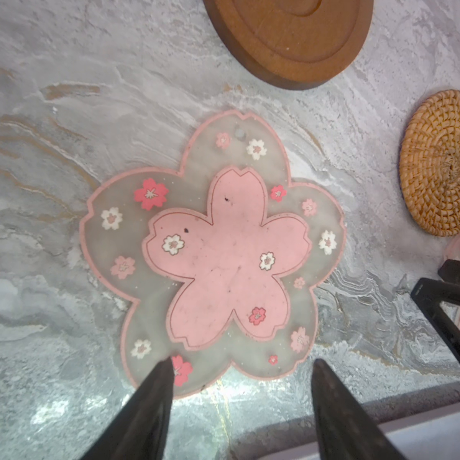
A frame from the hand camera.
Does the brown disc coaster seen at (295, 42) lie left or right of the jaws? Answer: Pretty sure it's right.
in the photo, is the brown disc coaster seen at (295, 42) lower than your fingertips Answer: No.
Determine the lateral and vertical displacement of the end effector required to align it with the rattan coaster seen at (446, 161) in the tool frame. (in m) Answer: To line the gripper up with the rattan coaster seen at (446, 161) in its own frame, it should move 0.161 m right and 0.038 m up.
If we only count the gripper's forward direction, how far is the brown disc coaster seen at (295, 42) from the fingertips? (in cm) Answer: Still 11.4 cm.
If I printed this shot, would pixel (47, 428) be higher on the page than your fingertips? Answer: No.
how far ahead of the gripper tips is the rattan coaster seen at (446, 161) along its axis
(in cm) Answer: 14.1 cm ahead.
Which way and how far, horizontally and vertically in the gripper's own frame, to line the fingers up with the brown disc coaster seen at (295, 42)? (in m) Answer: Move the gripper 0.030 m right and 0.109 m up.
